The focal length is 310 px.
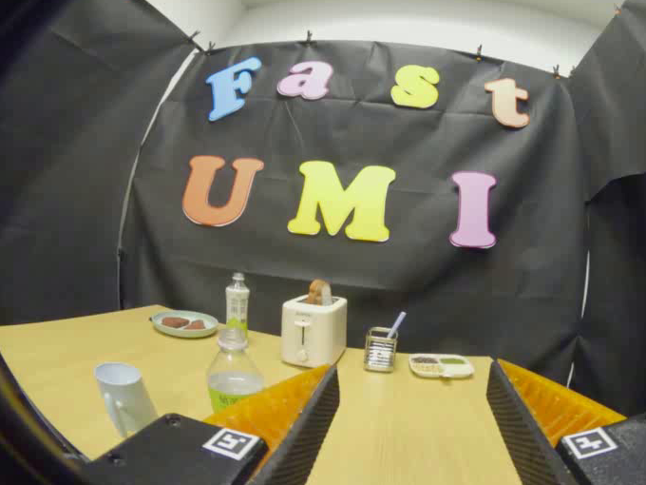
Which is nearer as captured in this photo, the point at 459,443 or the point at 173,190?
the point at 459,443

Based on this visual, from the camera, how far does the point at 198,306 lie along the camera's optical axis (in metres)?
1.02

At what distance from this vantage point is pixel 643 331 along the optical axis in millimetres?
386

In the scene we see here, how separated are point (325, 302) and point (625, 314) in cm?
82.0

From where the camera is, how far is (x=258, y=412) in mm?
100

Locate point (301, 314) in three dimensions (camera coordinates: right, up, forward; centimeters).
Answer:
(-5.6, -18.6, 68.9)

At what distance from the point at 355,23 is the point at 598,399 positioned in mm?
2008

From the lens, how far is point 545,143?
2.729 feet

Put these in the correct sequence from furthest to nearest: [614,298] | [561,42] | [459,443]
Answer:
[561,42] > [614,298] > [459,443]

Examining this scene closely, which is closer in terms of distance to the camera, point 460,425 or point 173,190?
point 460,425

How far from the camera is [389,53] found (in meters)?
1.06

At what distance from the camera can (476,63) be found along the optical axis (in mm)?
971

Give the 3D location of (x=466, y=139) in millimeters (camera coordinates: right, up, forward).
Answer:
(484, 427, 937)

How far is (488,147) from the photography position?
3.001 feet

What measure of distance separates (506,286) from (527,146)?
0.57 metres

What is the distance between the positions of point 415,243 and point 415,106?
59.2 centimetres

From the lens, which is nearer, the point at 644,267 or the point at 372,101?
the point at 644,267

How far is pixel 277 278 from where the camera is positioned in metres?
1.00

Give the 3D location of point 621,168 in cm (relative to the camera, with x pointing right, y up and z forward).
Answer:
(82.3, 26.0, 53.2)

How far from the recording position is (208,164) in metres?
1.11

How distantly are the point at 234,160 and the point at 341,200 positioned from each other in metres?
0.46

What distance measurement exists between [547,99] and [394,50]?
69.1 cm

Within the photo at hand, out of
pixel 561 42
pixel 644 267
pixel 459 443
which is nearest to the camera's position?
pixel 459 443
